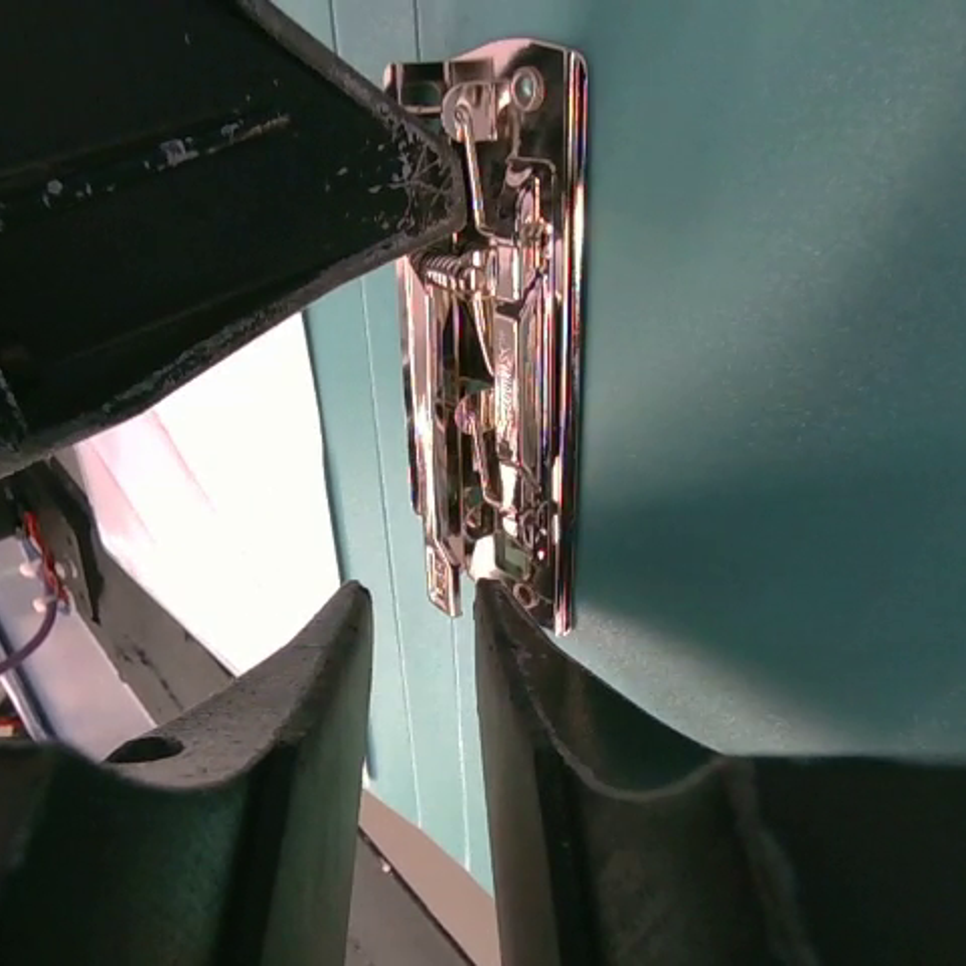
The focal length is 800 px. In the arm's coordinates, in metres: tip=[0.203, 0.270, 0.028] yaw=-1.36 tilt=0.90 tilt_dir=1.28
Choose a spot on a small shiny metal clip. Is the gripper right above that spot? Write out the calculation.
Small shiny metal clip: pixel (490, 296)
Spot straight below the gripper: (485, 558)
Gap right in the picture ≈ -0.001 m
Gap up in the picture ≈ 0.052 m
Picture right, in the arm's axes = (cos(yaw), sin(yaw)) = (cos(-1.36), sin(-1.36)) = (0.209, -0.978)
Picture up, in the arm's axes = (-sin(yaw), cos(yaw)) = (0.978, 0.209)
Move = gap right × picture right + gap up × picture up = -0.001 × (0.209, -0.978) + 0.052 × (0.978, 0.209) = (0.051, 0.012) m
Goal = tip + move = (0.203, 0.270) + (0.051, 0.012) = (0.254, 0.282) m
Length of the move = √(0.051² + 0.012²) = 0.052 m
Lined up (within 0.02 m)? 0.052 ≥ 0.02, so no
